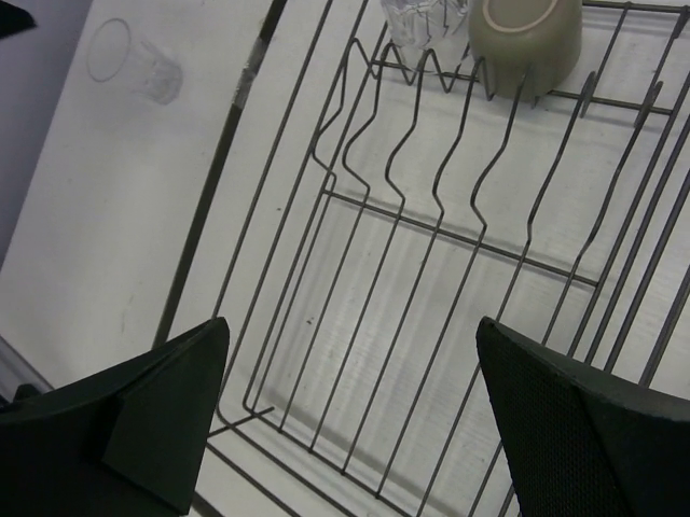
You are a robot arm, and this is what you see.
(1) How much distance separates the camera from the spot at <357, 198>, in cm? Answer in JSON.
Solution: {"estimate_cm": 35.2}
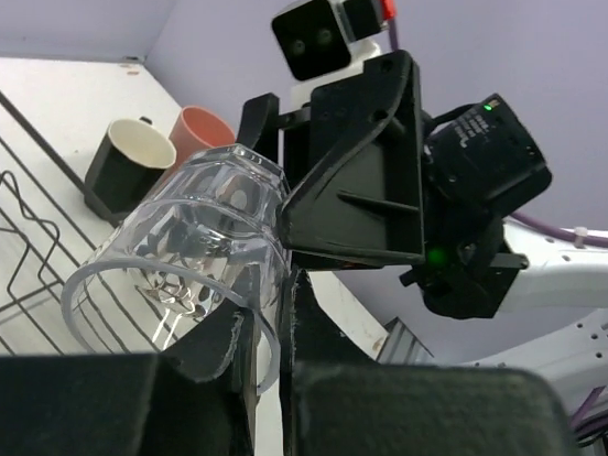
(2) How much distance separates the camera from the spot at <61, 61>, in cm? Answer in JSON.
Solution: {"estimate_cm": 68.3}
